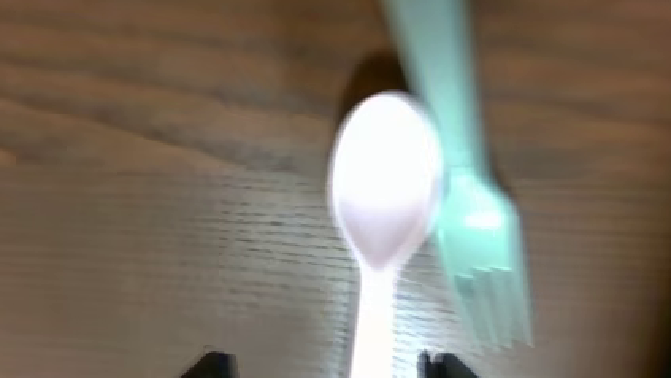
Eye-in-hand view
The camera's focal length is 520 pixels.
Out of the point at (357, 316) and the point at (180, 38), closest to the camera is the point at (180, 38).
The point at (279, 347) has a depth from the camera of 0.184 m.
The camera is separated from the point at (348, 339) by 0.182 m.
